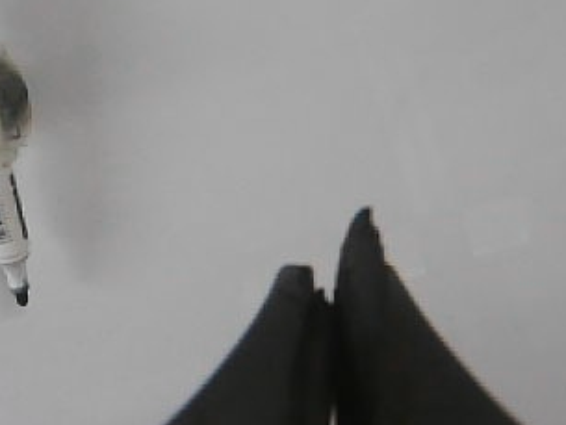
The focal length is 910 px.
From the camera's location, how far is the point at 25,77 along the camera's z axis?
345mm

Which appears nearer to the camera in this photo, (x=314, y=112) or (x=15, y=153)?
(x=15, y=153)

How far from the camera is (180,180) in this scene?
37.8 centimetres

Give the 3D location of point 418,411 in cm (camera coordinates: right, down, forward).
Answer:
(1.2, 1.7, 8.0)

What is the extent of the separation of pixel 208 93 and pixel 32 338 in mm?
127

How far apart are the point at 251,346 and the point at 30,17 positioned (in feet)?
0.89

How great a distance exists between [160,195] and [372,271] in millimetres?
274

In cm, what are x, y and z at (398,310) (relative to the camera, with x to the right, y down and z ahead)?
(1.2, 1.1, 10.0)

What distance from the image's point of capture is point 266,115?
0.37 metres

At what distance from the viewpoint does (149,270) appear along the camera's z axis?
392 mm

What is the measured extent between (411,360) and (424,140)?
0.31 meters

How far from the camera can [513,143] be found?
1.335ft

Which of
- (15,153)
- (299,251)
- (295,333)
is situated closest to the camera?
(295,333)

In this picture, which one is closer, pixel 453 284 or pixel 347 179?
pixel 347 179

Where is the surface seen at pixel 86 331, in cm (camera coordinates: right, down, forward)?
(-8.2, 4.9, 39.9)

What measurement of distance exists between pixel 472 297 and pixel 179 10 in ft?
0.65

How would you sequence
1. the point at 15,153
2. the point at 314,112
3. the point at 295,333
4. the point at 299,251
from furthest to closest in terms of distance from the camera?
the point at 299,251 > the point at 314,112 > the point at 15,153 > the point at 295,333

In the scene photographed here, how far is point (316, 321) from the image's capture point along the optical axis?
3.85 inches

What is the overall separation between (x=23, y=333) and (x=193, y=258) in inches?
2.94

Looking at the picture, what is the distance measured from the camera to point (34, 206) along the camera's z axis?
369 millimetres

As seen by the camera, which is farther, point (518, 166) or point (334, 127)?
point (518, 166)

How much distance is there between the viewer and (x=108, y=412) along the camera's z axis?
0.42m

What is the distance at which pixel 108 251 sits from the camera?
1.261ft
